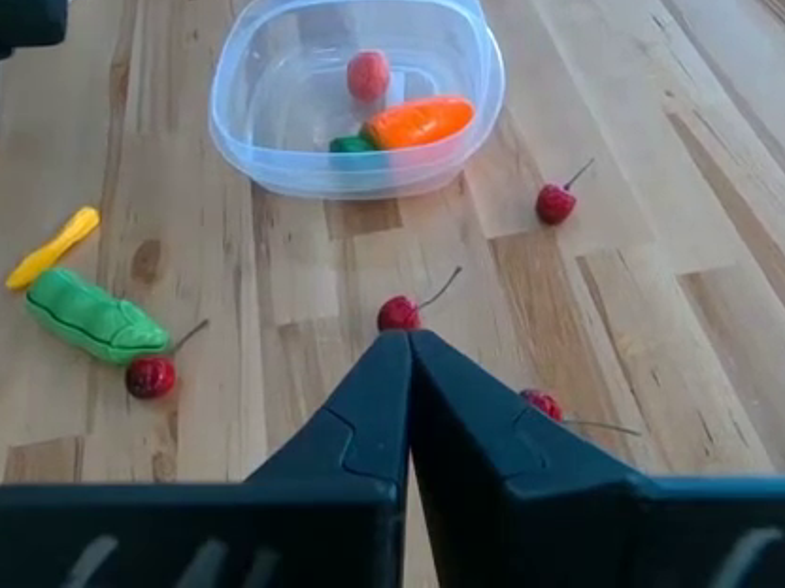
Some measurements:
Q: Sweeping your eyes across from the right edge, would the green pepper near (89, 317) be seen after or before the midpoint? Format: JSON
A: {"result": "after"}
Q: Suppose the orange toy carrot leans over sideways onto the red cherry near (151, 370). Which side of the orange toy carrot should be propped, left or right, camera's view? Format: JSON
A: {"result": "left"}
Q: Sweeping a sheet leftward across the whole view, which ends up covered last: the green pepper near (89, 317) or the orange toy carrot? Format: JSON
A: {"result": "the green pepper"}
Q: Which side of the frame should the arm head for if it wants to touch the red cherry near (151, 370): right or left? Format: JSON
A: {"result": "left"}
